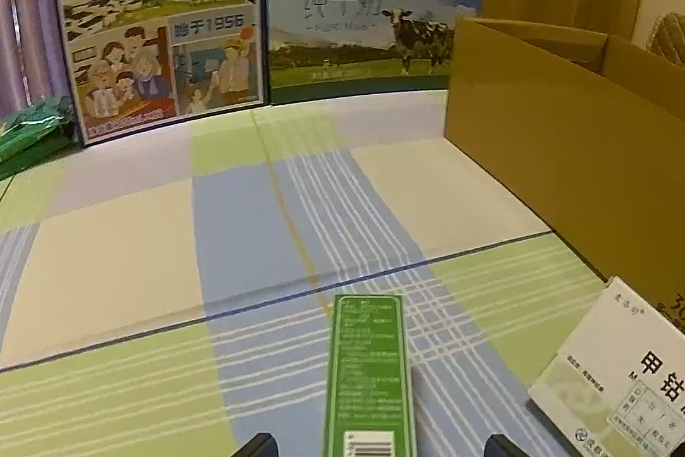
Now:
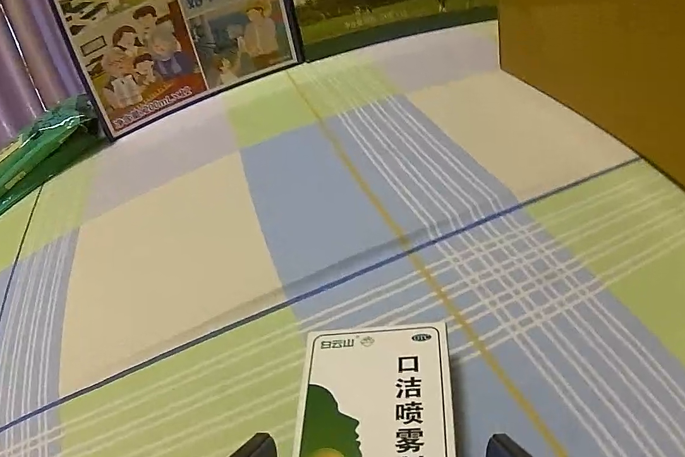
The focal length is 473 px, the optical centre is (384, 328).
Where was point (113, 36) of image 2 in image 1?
[103, 49]
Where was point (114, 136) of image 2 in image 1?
[86, 143]
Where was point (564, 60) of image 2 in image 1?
[498, 135]
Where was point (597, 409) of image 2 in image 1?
[455, 443]
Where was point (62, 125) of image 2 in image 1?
[43, 123]
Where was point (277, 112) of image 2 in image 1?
[233, 148]
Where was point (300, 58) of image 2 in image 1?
[266, 100]
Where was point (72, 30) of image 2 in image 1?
[69, 35]
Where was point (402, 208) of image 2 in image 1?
[320, 251]
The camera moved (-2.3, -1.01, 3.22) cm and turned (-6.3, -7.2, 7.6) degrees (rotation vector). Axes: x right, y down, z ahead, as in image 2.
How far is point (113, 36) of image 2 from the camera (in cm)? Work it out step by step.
In image 1: (103, 49)
Lens distortion: too large to triangulate
Depth ≈ 32.9 cm
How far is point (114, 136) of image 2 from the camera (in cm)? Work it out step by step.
In image 1: (86, 143)
Lens distortion: too large to triangulate
Depth ≈ 40.0 cm
